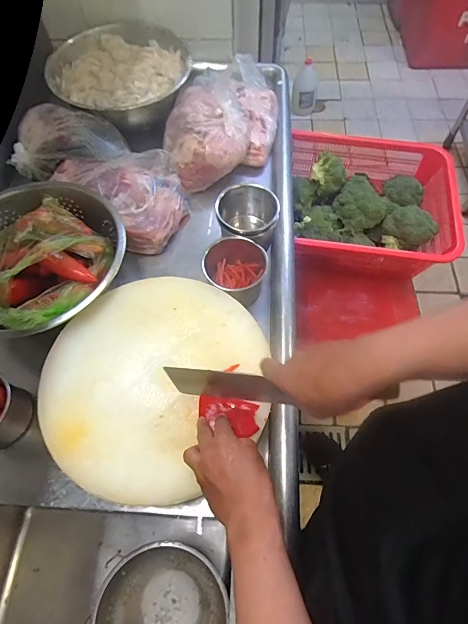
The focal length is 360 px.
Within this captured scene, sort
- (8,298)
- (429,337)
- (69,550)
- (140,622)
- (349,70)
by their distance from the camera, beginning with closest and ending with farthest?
(429,337) → (8,298) → (140,622) → (69,550) → (349,70)

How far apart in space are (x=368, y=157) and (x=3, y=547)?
1322mm

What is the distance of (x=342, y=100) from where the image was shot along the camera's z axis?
2081 mm

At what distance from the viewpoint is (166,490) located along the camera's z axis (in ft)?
1.61

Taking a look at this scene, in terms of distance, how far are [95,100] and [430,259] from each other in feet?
2.79

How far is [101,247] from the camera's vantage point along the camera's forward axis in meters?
0.66

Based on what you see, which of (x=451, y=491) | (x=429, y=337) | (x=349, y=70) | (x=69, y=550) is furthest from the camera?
(x=349, y=70)

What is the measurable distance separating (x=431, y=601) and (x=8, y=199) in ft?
3.06

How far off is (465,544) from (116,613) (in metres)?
0.67

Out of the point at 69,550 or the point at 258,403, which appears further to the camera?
the point at 69,550

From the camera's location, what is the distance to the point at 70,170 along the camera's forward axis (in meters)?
0.81

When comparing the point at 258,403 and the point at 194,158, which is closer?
the point at 258,403

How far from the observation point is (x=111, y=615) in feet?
2.37

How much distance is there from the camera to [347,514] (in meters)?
0.53

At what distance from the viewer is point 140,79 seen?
0.89 m

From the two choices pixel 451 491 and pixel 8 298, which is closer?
pixel 451 491

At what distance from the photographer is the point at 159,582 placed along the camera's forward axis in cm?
79.5

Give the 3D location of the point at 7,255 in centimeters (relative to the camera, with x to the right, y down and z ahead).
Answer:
(-39.1, -9.8, 62.7)

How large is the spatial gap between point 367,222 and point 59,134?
2.511 feet

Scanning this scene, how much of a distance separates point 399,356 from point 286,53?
8.638 ft

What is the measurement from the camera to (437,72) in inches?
83.71

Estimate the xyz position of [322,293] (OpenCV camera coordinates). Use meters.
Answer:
(0.240, -0.050, 0.989)

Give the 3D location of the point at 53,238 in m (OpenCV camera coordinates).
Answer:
(-0.315, -0.128, 0.635)
